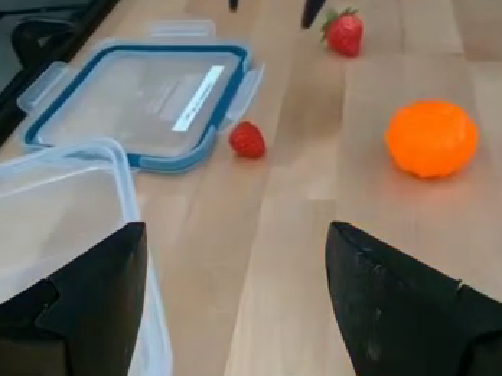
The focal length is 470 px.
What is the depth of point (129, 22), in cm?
54.8
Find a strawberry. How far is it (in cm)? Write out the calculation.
Location: (245, 139)
Endpoints: (247, 121), (247, 157)
Size in the image = 157 - 121 = 36 px
Actual size: about 2.6 cm
Distance = focal length * actual size / size in the image = 470 * 2.6 / 36 = 33.9 cm
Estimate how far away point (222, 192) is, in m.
0.319
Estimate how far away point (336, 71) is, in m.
0.397
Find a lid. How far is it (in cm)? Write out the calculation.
Location: (156, 92)
Endpoints: (26, 145), (251, 70)
Size in the image = sqrt((251 - 26)^2 + (145 - 70)^2) = 237 px
Actual size: about 20.3 cm
Distance = focal length * actual size / size in the image = 470 * 20.3 / 237 = 40.3 cm
